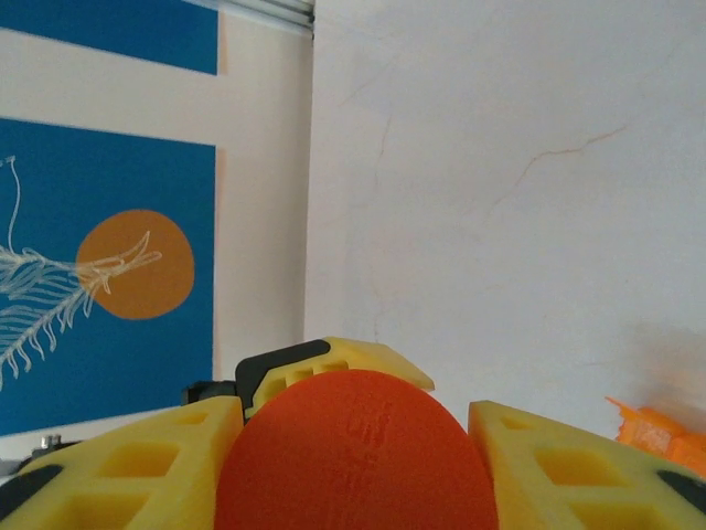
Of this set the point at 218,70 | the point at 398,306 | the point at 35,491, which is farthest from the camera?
the point at 218,70

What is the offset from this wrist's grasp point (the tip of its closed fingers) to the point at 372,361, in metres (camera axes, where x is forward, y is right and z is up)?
(0.052, 0.006, 0.001)

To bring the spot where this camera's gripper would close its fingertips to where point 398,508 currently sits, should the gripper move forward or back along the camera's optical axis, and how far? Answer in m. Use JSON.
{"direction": "back", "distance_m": 0.022}

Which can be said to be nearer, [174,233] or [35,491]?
[35,491]

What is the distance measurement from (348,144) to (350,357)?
1.597 ft

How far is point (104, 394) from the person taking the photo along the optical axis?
623mm

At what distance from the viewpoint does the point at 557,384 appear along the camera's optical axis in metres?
0.339

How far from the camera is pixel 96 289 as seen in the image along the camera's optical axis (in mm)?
608

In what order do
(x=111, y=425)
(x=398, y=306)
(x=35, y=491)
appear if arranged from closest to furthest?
(x=35, y=491), (x=398, y=306), (x=111, y=425)

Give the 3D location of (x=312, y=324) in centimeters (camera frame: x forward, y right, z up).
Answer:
(68.2, -6.0, -9.3)

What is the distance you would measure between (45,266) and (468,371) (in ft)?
1.820

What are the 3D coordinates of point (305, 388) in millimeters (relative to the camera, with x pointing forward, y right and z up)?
(82, -9, -23)

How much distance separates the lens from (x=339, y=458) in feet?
0.246

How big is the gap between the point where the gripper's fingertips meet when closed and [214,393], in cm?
9.7

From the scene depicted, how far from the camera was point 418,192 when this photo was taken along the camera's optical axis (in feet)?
1.558

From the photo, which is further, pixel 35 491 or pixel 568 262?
pixel 568 262

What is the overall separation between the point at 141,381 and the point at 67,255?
0.210 meters

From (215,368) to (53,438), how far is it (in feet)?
0.763

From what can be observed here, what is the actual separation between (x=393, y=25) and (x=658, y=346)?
43.3 cm

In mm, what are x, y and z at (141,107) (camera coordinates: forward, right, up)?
(621, -302, 227)

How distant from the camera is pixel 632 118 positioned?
29.2 cm

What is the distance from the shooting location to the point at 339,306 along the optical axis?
61.6 cm

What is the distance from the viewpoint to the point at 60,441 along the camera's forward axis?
592 mm

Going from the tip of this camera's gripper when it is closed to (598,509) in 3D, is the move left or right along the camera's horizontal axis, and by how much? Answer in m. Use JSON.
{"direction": "right", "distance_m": 0.031}

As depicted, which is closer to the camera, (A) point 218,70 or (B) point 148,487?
(B) point 148,487

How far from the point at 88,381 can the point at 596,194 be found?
26.13 inches

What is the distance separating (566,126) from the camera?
0.332m
